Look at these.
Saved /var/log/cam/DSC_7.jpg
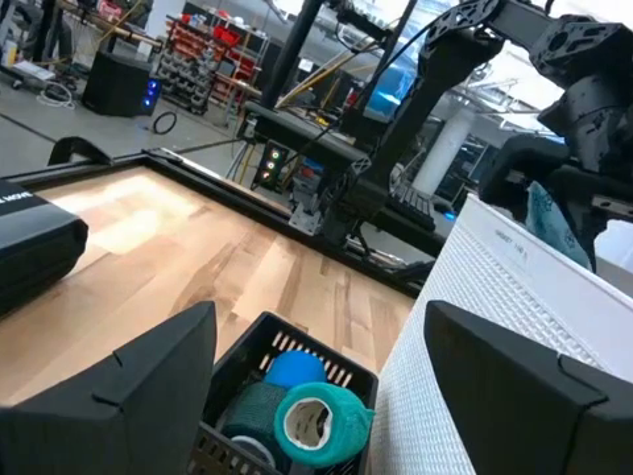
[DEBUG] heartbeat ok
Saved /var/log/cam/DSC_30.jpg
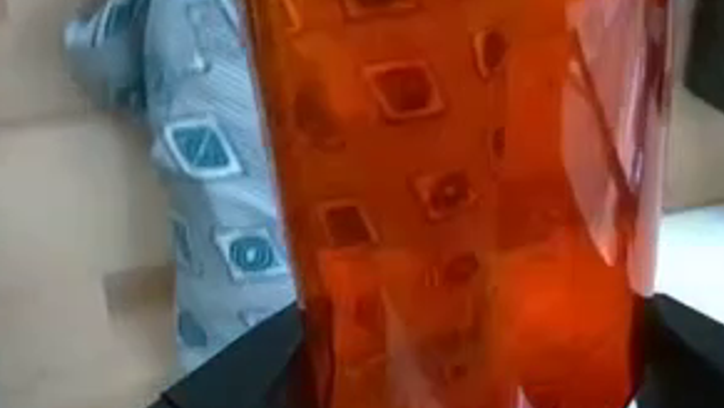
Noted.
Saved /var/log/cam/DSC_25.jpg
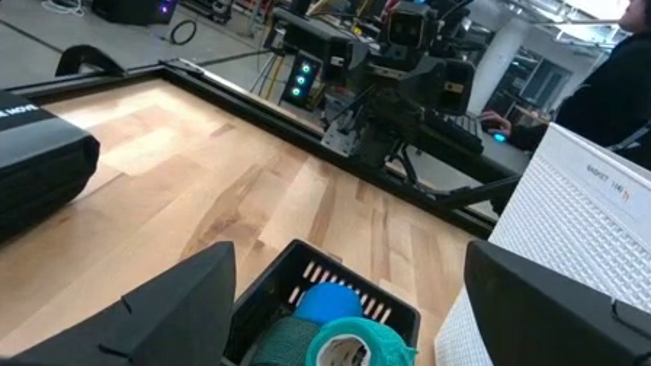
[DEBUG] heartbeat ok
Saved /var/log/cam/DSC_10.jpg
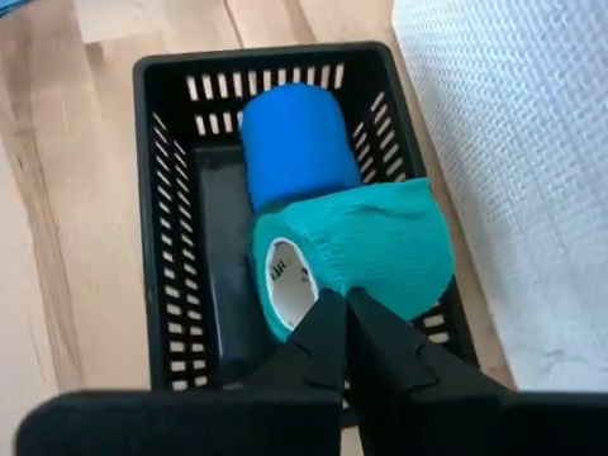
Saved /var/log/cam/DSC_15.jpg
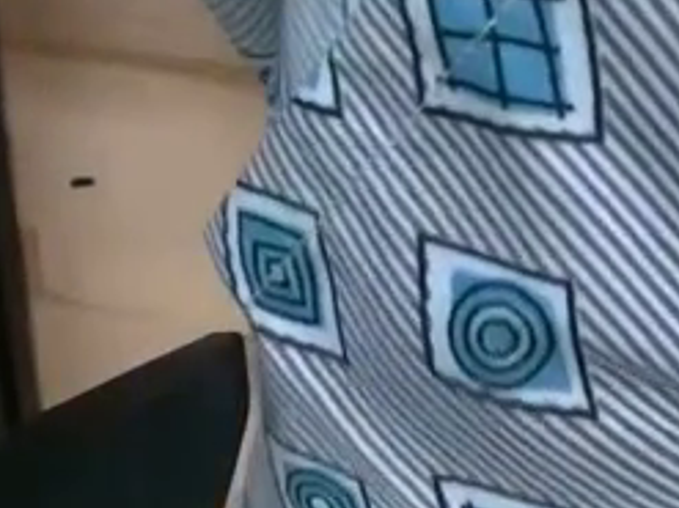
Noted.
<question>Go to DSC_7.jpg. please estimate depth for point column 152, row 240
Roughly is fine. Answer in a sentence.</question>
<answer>The camera is separated from point column 152, row 240 by 511 mm.</answer>
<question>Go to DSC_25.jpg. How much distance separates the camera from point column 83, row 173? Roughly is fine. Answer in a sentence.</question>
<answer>Measured from the camera, point column 83, row 173 is 359 mm away.</answer>
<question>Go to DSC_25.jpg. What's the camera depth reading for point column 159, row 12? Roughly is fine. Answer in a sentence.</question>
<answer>From the look of it, point column 159, row 12 is 4810 mm from the camera.</answer>
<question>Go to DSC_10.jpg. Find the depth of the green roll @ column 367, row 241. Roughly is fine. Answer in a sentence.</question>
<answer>From the look of it, the green roll @ column 367, row 241 is 113 mm from the camera.</answer>
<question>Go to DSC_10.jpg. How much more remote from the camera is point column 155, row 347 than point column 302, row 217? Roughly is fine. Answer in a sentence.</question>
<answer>Point column 155, row 347 is farther from the camera than point column 302, row 217 by 24 mm.</answer>
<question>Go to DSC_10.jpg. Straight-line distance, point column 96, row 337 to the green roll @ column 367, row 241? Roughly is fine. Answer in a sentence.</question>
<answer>The Euclidean distance from point column 96, row 337 to the green roll @ column 367, row 241 measures 143 mm.</answer>
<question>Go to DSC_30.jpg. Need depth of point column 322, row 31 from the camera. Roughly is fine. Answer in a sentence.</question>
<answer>From the lens, point column 322, row 31 is about 75 mm away.</answer>
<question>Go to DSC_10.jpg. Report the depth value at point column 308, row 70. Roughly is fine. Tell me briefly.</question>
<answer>Point column 308, row 70 sits 191 mm from the camera.</answer>
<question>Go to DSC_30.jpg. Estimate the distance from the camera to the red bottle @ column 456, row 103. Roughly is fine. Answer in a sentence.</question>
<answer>The camera sees the red bottle @ column 456, row 103 at a depth of 76 mm.</answer>
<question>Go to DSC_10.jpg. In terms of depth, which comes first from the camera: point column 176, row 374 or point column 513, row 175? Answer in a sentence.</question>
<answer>Between point column 176, row 374 and point column 513, row 175, the one more in the foreground is point column 176, row 374.</answer>
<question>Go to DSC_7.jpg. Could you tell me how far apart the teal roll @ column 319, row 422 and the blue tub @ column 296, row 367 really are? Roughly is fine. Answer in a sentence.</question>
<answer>Taking depth into account, the teal roll @ column 319, row 422 and the blue tub @ column 296, row 367 are 69 mm apart.</answer>
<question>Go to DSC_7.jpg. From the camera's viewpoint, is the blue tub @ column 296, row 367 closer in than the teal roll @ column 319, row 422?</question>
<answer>no</answer>
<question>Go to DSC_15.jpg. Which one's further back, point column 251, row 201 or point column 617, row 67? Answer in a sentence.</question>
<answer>Of point column 251, row 201 and point column 617, row 67, the more distant from the viewpoint is point column 251, row 201.</answer>
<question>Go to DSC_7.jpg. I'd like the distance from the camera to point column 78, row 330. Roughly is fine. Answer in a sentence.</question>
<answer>Measured from the camera, point column 78, row 330 is 321 mm away.</answer>
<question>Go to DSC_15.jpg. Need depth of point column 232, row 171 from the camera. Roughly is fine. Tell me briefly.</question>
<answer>Point column 232, row 171 is at a depth of 176 mm.</answer>
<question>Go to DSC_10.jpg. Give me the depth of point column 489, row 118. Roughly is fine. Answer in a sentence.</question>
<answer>From the look of it, point column 489, row 118 is 187 mm from the camera.</answer>
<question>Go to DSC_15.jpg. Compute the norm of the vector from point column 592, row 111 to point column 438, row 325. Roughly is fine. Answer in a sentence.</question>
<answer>The actual distance between point column 592, row 111 and point column 438, row 325 is close to 29 mm.</answer>
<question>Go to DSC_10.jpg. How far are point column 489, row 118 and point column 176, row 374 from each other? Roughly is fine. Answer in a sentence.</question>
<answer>The distance of point column 489, row 118 from point column 176, row 374 is about 171 mm.</answer>
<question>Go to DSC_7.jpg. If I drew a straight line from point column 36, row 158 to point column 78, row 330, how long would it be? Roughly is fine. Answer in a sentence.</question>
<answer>The distance of point column 36, row 158 from point column 78, row 330 is about 2957 mm.</answer>
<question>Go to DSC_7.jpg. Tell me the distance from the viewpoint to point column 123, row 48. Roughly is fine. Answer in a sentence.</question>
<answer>The picture puts point column 123, row 48 at a depth of 4761 mm.</answer>
